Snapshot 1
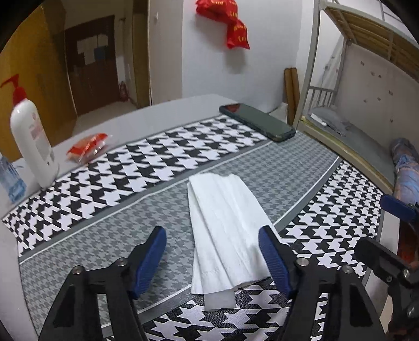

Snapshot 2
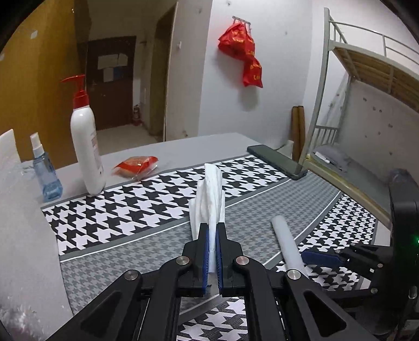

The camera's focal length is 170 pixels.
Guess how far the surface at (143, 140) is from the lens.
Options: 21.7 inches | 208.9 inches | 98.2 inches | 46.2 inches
98.2 inches

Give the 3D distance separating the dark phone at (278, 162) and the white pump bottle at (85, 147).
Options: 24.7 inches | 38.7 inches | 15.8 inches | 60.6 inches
15.8 inches

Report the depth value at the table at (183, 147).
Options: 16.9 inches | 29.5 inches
16.9 inches

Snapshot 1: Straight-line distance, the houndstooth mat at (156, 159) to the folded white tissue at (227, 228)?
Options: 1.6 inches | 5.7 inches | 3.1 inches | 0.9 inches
5.7 inches

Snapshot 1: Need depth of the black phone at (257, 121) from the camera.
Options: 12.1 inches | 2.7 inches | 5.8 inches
12.1 inches

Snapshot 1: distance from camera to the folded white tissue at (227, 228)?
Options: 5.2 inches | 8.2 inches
5.2 inches

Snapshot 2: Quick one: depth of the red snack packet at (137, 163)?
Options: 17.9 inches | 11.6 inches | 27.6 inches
11.6 inches

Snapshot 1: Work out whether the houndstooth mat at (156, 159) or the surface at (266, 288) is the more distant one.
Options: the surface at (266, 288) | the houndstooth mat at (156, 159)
the houndstooth mat at (156, 159)

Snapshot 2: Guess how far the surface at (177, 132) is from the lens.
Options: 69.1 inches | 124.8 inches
69.1 inches

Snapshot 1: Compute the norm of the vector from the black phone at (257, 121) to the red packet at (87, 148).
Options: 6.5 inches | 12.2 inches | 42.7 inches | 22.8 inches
12.2 inches

